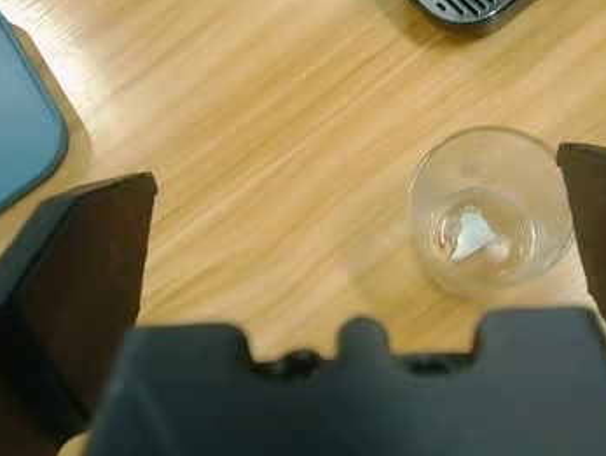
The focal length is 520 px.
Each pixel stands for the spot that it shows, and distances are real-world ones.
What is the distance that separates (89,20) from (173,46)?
74 mm

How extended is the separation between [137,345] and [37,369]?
0.04 metres

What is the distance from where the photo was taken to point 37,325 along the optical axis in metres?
0.08

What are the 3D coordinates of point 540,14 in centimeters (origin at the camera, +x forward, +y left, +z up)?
(31.4, -15.2, 13.7)

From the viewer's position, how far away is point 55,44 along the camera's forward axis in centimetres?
40.0

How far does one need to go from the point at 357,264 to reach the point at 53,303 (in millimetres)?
233

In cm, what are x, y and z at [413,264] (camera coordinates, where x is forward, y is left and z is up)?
(29.9, -6.4, -2.2)

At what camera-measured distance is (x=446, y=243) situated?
0.29 m

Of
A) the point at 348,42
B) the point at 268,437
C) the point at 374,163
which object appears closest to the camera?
the point at 268,437

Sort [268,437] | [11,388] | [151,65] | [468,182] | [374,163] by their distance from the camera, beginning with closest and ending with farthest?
[268,437] < [11,388] < [468,182] < [374,163] < [151,65]

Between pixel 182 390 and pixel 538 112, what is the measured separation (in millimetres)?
304

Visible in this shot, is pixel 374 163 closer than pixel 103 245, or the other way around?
pixel 103 245

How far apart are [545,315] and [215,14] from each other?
1.207ft

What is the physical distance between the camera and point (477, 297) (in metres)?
0.28

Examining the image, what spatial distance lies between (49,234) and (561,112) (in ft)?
0.97

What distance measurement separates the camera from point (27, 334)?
8.1cm

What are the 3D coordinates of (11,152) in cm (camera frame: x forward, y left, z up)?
(38.3, 20.1, 5.3)

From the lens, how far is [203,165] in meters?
0.35

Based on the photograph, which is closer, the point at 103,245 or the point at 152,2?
the point at 103,245

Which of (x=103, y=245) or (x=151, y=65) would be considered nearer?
(x=103, y=245)

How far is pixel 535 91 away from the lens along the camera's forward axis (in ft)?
1.00

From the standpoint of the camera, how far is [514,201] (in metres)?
0.29

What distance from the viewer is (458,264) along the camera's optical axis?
11.48 inches
